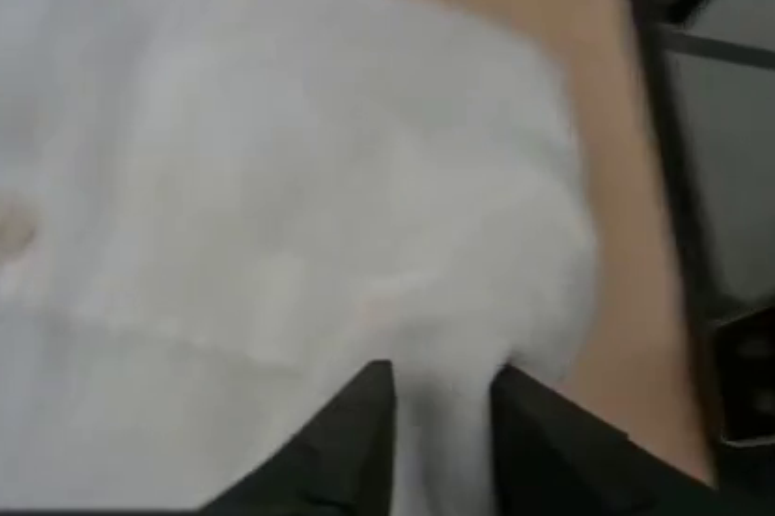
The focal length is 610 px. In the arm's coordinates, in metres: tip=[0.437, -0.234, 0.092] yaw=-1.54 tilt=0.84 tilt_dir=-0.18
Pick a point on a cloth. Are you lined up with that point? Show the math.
Cloth: at (187, 171)
Where the gripper would land if lowered straight down: (374, 471)
Offset right in the image ~ -0.066 m
Offset up in the image ~ 0.094 m
Image right, in the arm's axes = (cos(yaw), sin(yaw)) = (cos(-1.54), sin(-1.54)) = (0.031, -1.000)
Image up, in the arm's axes = (-sin(yaw), cos(yaw)) = (1.000, 0.031)
Move = offset right * image right + offset up * image up = -0.066 * (0.031, -1.000) + 0.094 * (1.000, 0.031) = (0.092, 0.069) m
Goal = tip + move = (0.437, -0.234) + (0.092, 0.069) = (0.529, -0.165) m
Length of the move = sqrt(0.092**2 + 0.069**2) = 0.115 m
Lined up (within 0.02 m)? 0.115 >= 0.02, so no
